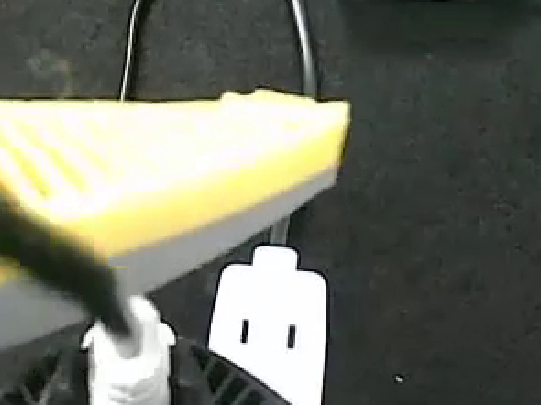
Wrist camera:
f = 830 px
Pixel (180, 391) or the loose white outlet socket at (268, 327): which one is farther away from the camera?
the loose white outlet socket at (268, 327)

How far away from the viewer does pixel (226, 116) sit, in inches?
3.6 in

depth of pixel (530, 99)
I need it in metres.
0.260 m

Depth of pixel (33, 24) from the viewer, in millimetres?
268 mm

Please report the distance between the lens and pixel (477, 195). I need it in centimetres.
24.8 cm

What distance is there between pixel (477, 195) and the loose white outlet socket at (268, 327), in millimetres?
75 mm

